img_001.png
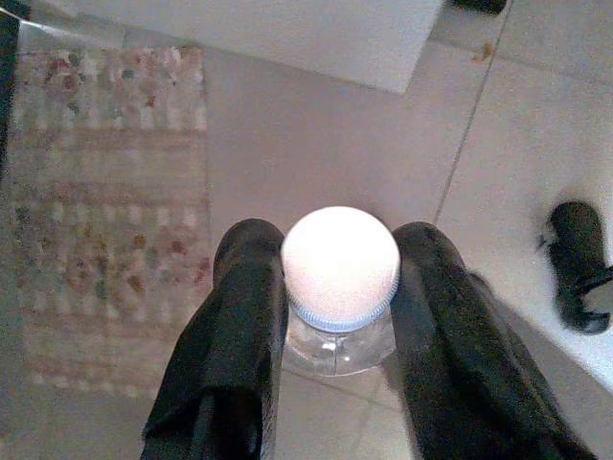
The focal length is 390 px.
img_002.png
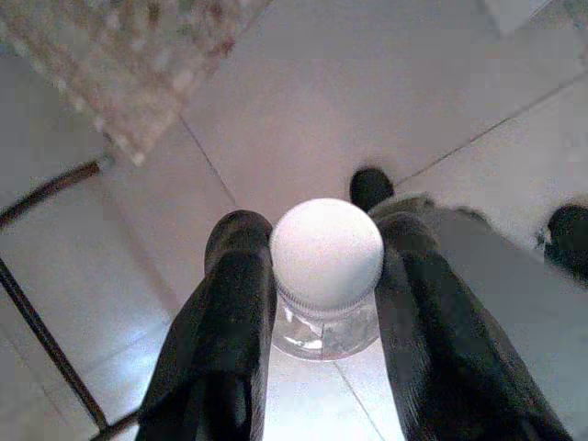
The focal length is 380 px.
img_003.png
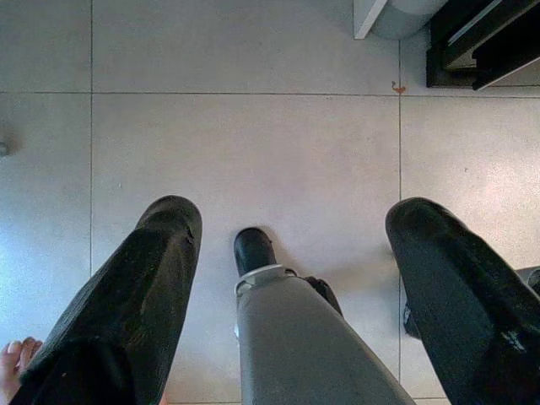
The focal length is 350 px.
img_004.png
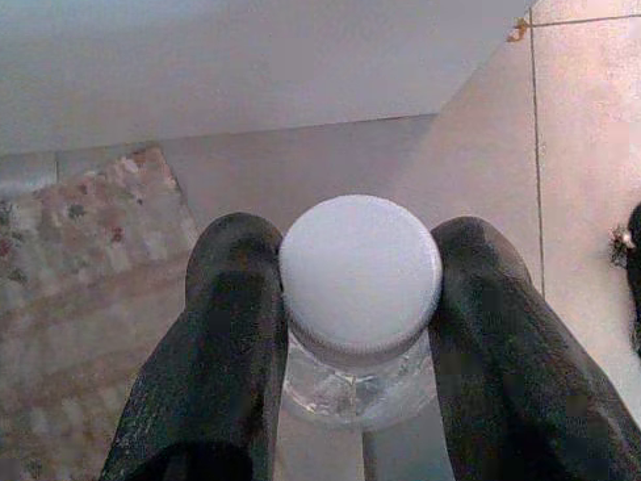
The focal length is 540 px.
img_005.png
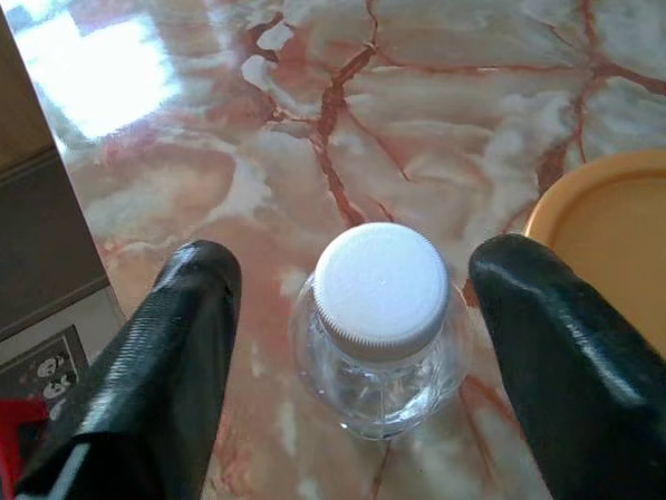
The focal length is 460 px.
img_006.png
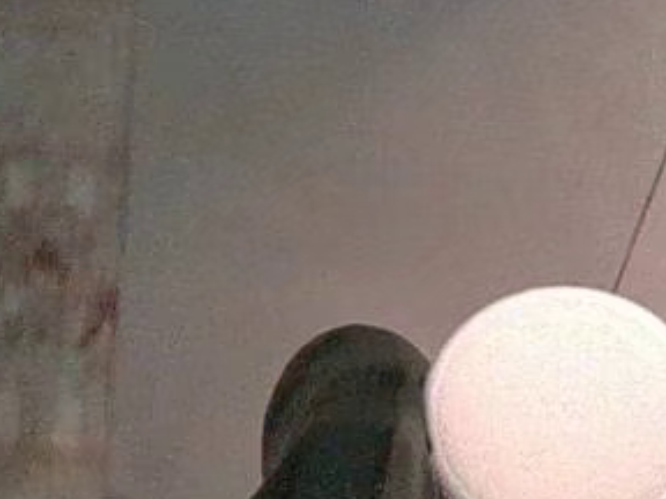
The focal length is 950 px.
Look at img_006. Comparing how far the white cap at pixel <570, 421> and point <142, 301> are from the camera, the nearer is the white cap at pixel <570, 421>.
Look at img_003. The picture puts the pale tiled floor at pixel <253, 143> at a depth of 65.2 centimeters.
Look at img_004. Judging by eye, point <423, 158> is 61.0 centimeters from the camera.
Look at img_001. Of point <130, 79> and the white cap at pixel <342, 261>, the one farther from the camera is point <130, 79>.
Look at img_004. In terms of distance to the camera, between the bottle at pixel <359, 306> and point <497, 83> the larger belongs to point <497, 83>.
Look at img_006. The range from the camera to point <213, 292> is 71.2 centimeters.
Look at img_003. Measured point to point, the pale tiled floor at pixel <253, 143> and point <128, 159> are 23.6 centimeters apart.
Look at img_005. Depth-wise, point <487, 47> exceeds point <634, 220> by 12.7 centimeters.
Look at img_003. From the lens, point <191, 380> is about 65.1 centimeters away.
